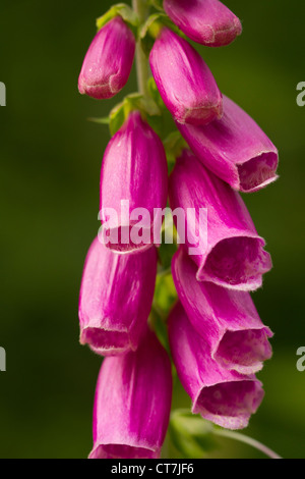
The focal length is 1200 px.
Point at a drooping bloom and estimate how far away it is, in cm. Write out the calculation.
Location: (218, 227)
Endpoints: (179, 158), (252, 289)
Apparent size = √((252 - 179)² + (289 - 158)²) = 150 px
Real size ≈ 5.0 cm
Depth = focal length · real size / apparent size = 1200 · 5.0 / 150 = 40.0 cm
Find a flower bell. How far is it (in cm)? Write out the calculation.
Location: (132, 187)
Endpoints: (127, 252), (138, 112)
Apparent size = √((138 - 127)² + (252 - 112)²) = 140 px
Real size ≈ 4.6 cm
Depth = focal length · real size / apparent size = 1200 · 4.6 / 140 = 39.4 cm
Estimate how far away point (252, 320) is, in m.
0.404
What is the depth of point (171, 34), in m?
0.402
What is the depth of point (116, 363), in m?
0.420
